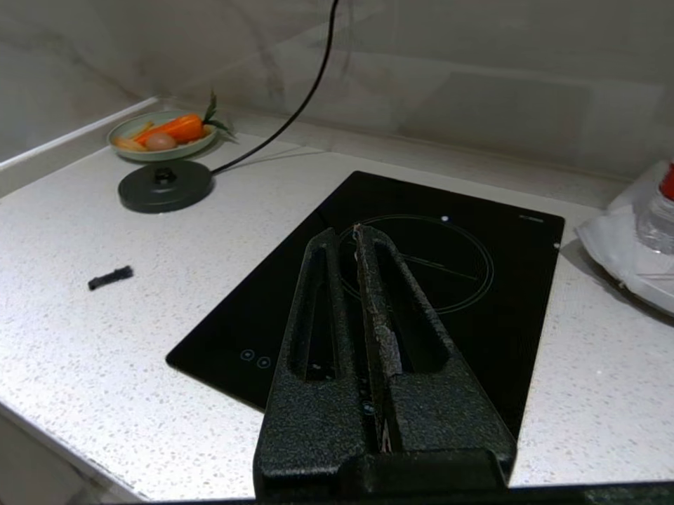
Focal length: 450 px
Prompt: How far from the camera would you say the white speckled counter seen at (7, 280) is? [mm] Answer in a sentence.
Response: The white speckled counter seen at (7, 280) has a depth from the camera of 502mm.

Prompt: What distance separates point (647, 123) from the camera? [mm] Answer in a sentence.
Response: The distance between the lens and point (647, 123) is 552mm.

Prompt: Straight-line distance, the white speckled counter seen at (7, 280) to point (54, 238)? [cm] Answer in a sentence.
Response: Between the white speckled counter seen at (7, 280) and point (54, 238), the distance is 8.3cm.

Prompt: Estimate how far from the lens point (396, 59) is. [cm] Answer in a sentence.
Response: In this image, the depth of point (396, 59) is roughly 64.2cm.

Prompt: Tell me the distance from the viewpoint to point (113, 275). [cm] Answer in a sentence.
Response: From the viewpoint of this photo, point (113, 275) is 50.6cm away.

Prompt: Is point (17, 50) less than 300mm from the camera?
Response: no

